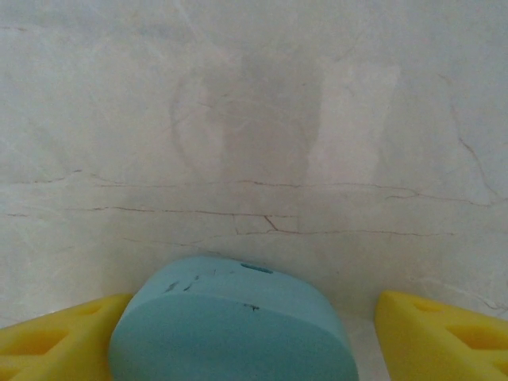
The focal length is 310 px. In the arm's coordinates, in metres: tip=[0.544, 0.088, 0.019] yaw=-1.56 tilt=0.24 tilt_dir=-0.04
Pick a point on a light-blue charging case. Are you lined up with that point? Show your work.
Light-blue charging case: at (214, 319)
Spot straight below the gripper: (255, 309)
Error right in the image ≈ -0.009 m
Error up in the image ≈ 0.014 m, after correcting for the viewing angle (in raw pixels, the point is below the landing spot)
Image right, in the arm's axes = (cos(yaw), sin(yaw)) = (cos(-1.56), sin(-1.56)) = (0.011, -1.000)
Image up, in the arm's axes = (-sin(yaw), cos(yaw)) = (1.000, 0.011)
Move = error right * image right + error up * image up = -0.009 * (0.011, -1.000) + 0.014 * (1.000, 0.011) = (0.014, 0.009) m
Goal = tip + move = (0.544, 0.088) + (0.014, 0.009) = (0.558, 0.097) m
Distance to move = sqrt(0.014^2 + 0.009^2) = 0.017 m
Lined up (within 0.02 m)? 0.017 < 0.02, so yes
